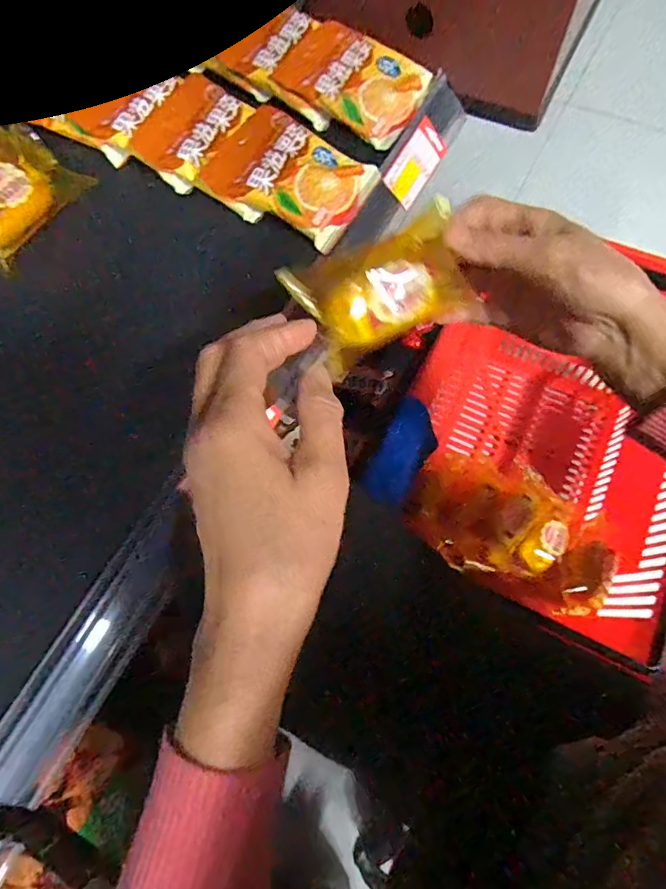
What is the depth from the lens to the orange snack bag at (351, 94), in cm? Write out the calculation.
Edge pixels: (289, 52), (412, 117)
Real span across the line of sight ≈ 13.1 cm
Span in pixels = √((412 - 289)² + (117 - 52)²) = 139 px
Focal length ≈ 490 px
Distance = focal length · real span / span in pixels = 490 · 13.1 / 139 = 46.2 cm
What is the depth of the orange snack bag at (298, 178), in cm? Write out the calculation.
Edge pixels: (218, 142), (350, 221)
Real span across the line of sight ≈ 13.3 cm
Span in pixels = √((350 - 218)² + (221 - 142)²) = 154 px
Distance = focal length · real span / span in pixels = 490 · 13.3 / 154 = 42.3 cm
